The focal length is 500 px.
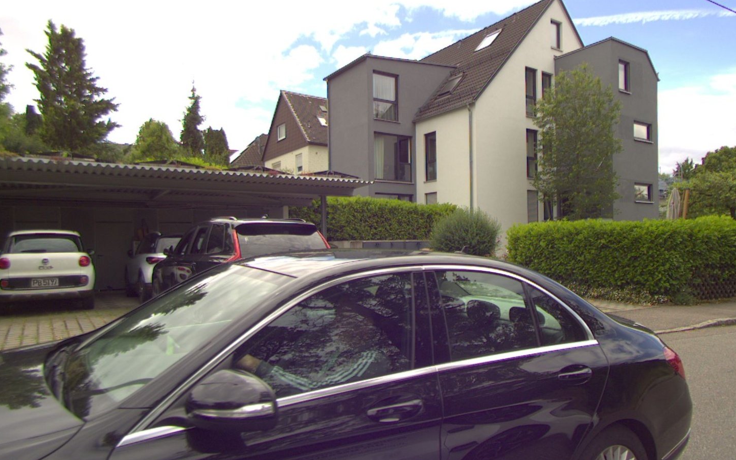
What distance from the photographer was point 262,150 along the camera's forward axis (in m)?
43.6

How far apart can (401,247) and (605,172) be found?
1068 cm

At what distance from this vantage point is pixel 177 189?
15.2 meters

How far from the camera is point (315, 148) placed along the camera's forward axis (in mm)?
37433

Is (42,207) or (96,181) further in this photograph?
(42,207)

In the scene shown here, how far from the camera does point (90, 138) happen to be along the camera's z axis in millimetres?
28205

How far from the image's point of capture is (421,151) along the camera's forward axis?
25527 millimetres

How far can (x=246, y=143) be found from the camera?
173ft

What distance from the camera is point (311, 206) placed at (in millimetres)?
21062

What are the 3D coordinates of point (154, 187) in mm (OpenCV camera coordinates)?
(-5990, -1144, 14190)

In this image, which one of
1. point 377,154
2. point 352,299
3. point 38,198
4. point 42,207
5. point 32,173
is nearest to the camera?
point 352,299

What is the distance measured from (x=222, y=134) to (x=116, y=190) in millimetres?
28670

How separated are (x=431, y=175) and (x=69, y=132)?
65.9 ft

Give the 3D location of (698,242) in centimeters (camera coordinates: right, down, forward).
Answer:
(798, 28, 1209)

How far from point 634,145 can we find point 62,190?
2386 centimetres

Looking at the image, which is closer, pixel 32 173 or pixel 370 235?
pixel 32 173

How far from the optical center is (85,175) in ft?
38.2

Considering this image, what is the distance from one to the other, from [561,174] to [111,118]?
81.0ft

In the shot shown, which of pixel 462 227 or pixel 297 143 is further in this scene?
pixel 297 143

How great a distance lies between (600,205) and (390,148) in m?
11.3

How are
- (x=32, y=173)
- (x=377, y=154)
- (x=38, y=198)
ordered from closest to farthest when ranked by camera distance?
1. (x=32, y=173)
2. (x=38, y=198)
3. (x=377, y=154)

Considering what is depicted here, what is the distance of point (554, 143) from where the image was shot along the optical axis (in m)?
21.1

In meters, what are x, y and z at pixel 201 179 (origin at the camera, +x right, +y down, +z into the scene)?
(-4.33, -1.26, 13.12)
